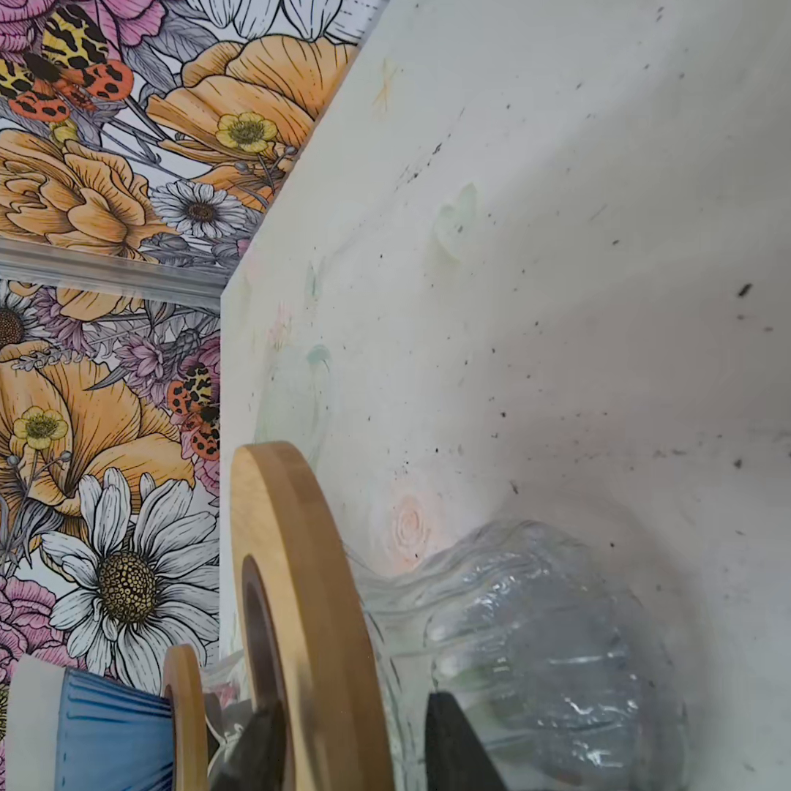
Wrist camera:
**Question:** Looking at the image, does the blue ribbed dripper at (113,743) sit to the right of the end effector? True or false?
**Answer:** false

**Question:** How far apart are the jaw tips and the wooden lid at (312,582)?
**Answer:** 0.03 meters

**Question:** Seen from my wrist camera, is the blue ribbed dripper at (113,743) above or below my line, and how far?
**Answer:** down by 0.15 meters

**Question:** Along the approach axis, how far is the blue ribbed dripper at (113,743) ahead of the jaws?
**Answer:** 0.09 meters

